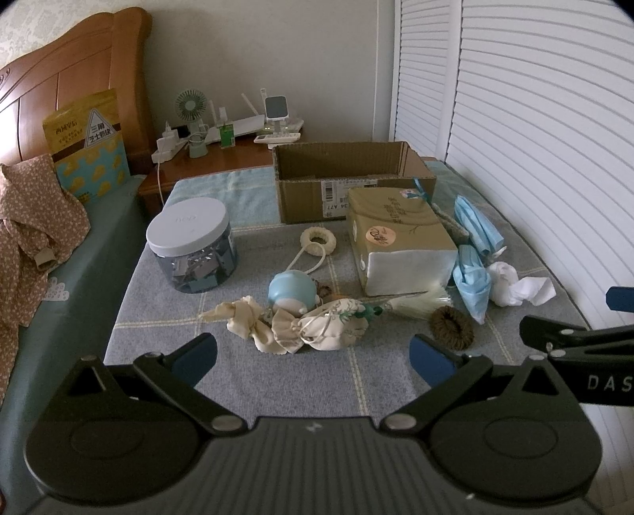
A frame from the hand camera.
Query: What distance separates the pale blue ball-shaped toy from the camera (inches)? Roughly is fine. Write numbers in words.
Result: ten inches
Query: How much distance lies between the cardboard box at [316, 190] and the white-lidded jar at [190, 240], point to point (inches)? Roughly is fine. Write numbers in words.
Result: seven inches
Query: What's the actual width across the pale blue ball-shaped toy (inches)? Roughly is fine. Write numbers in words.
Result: two inches
